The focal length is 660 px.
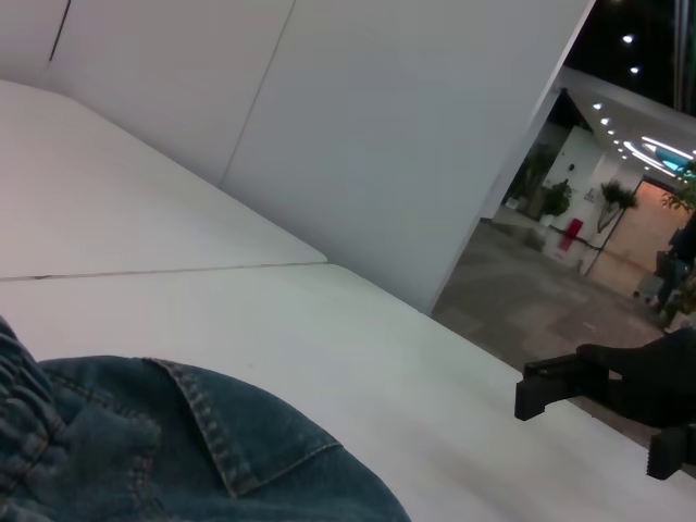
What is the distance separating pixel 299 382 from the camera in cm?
51.1

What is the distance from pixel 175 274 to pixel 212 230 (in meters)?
0.187

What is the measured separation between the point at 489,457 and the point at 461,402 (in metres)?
0.087

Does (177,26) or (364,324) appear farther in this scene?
(177,26)

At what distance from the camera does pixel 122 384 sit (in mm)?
336

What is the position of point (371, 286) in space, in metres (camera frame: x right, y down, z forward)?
(0.039, 0.029, 0.861)

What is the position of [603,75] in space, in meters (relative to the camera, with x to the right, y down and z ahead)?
(2.010, -1.452, 5.135)

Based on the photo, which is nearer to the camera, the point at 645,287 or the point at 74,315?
the point at 74,315

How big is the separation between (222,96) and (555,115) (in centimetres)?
475.6

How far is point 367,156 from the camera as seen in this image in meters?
0.946

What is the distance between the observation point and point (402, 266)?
940 mm

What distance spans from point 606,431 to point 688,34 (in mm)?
4658

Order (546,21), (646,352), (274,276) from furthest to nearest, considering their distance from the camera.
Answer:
(546,21)
(274,276)
(646,352)

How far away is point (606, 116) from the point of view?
5.190 metres

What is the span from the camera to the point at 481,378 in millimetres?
704

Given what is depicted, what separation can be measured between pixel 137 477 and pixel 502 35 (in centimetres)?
74.9

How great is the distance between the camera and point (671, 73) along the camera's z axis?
4.981 metres

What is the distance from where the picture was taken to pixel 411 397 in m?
0.578

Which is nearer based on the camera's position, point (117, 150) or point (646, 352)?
point (646, 352)

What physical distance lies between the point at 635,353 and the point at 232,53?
0.777 m

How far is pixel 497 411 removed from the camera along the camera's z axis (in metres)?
0.635

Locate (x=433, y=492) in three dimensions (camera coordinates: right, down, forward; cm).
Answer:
(6.2, 15.3, 44.7)

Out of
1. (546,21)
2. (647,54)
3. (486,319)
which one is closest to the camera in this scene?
(546,21)
